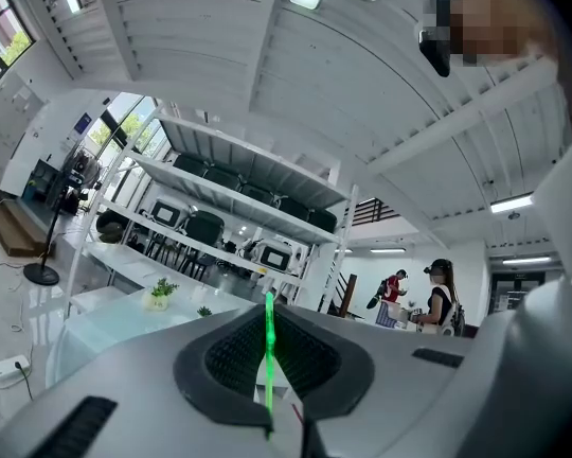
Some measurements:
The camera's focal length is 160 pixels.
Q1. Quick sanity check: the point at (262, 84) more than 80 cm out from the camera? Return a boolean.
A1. true

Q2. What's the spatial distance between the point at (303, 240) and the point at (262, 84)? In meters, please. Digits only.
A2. 1.942

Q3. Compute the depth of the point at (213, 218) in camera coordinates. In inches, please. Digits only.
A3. 47.6

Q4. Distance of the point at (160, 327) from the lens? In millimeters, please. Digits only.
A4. 488

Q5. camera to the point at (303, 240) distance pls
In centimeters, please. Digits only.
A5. 180.5

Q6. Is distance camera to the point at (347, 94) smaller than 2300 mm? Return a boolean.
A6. true

